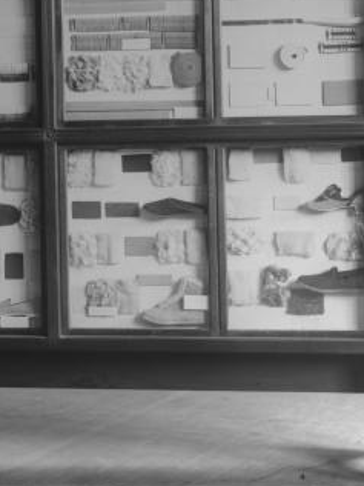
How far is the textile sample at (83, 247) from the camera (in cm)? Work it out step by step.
Edge pixels: (83, 231), (83, 267)
Physical span parallel to the image plane: about 12.5 cm
Apparent span = 267 - 231 = 36 px
Focal length: about 1120 px
Distance = focal length * physical span / apparent span = 1120 * 12.5 / 36 = 388.9 cm
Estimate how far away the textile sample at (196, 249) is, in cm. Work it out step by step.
Edge pixels: (194, 229), (195, 264)
Physical span parallel to the image plane: about 12.5 cm
Apparent span = sqrt((195 - 194)^2 + (264 - 229)^2) = 35 px
Distance = focal length * physical span / apparent span = 1120 * 12.5 / 35 = 400.0 cm
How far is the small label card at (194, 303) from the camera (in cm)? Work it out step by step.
Edge pixels: (182, 302), (208, 302)
Physical span parallel to the image plane: about 9.0 cm
Apparent span = 208 - 182 = 26 px
Distance = focal length * physical span / apparent span = 1120 * 9.0 / 26 = 387.7 cm
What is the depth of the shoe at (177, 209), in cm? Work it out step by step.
Edge pixels: (141, 209), (205, 206)
Physical span parallel to the image plane: about 22.4 cm
Apparent span = sqrt((205 - 141)^2 + (209 - 206)^2) = 64 px
Distance = focal length * physical span / apparent span = 1120 * 22.4 / 64 = 392.0 cm
